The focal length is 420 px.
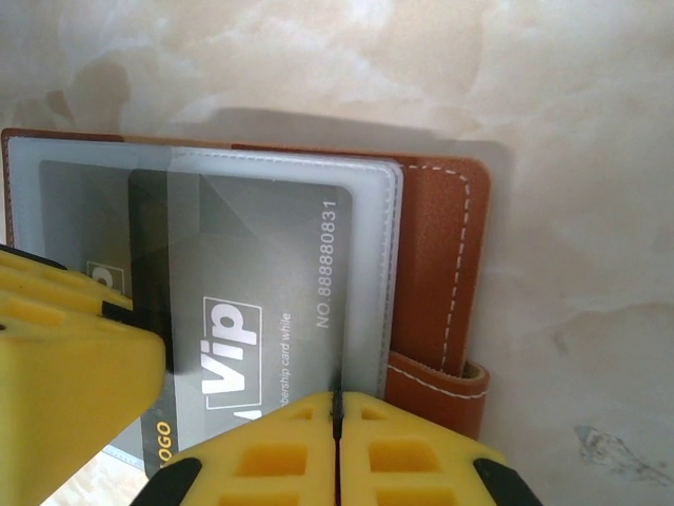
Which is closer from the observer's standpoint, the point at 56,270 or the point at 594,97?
the point at 594,97

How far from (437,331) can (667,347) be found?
39 millimetres

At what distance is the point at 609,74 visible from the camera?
7.0 centimetres

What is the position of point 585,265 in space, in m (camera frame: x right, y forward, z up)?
(0.046, 0.076, -0.001)

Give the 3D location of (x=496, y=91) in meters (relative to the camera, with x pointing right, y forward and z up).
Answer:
(0.030, 0.078, 0.031)

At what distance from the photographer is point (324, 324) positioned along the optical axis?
3.38 inches

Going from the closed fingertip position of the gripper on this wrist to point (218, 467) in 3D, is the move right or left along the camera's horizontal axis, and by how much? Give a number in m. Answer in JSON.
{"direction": "left", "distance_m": 0.018}

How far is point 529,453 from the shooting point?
0.09 meters

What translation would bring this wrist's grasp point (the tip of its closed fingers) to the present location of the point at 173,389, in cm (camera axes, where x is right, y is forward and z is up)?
(-4.3, 1.2, 0.2)

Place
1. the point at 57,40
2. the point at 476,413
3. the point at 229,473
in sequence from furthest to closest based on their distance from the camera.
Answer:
the point at 57,40
the point at 476,413
the point at 229,473

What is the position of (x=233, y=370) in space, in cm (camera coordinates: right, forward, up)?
(-2.4, 9.6, -2.6)

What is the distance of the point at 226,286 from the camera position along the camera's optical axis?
9.2 centimetres

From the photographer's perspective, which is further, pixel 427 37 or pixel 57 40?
pixel 57 40

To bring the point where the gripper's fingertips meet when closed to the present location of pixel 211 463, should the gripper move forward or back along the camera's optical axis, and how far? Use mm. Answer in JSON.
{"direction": "back", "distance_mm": 31}

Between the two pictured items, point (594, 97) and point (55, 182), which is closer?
point (594, 97)

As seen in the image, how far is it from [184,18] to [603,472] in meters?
0.14

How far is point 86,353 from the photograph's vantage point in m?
0.08

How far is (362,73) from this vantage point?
0.09 meters

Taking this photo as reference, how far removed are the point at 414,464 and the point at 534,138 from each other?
6.3 centimetres

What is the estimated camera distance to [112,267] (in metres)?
0.11

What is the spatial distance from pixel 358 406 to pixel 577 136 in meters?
0.07

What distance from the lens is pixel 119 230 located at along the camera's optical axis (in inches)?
4.11

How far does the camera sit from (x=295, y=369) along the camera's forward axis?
0.09 m

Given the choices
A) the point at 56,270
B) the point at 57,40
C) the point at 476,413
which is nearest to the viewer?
the point at 476,413

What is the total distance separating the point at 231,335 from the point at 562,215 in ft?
0.24

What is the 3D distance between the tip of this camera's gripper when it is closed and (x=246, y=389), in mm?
22

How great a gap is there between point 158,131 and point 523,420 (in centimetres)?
11.7
